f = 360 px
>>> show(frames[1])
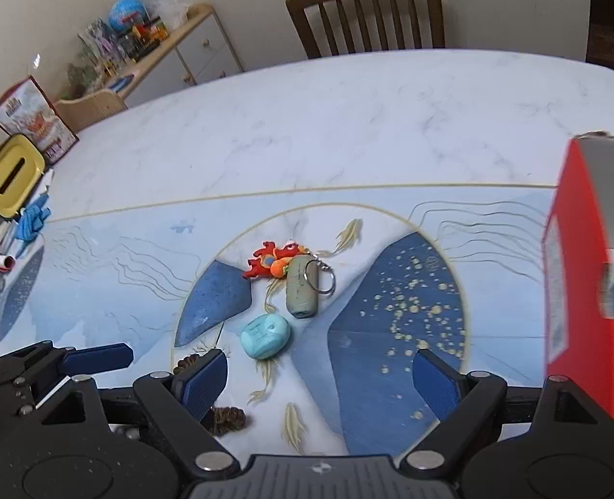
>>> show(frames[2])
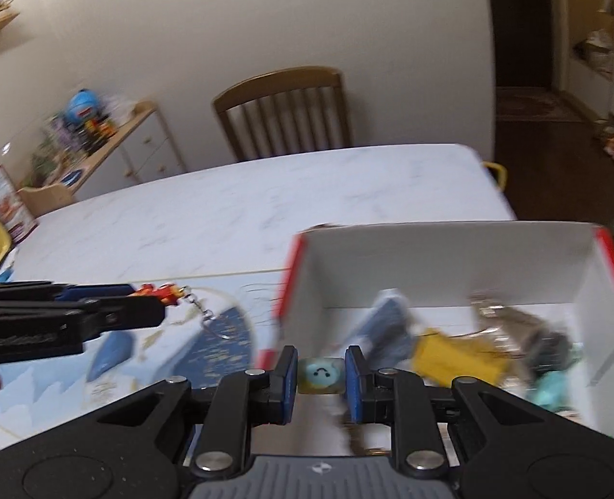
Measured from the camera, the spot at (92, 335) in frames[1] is 13.6 inches away.
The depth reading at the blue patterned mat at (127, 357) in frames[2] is 16.0 inches.
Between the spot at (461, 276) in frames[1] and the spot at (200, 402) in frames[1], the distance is 8.8 inches.
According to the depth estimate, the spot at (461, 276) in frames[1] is 10.2 inches from the camera.
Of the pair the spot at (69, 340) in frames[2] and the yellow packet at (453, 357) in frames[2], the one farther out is the yellow packet at (453, 357) in frames[2].
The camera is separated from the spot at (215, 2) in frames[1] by 40.0 inches.
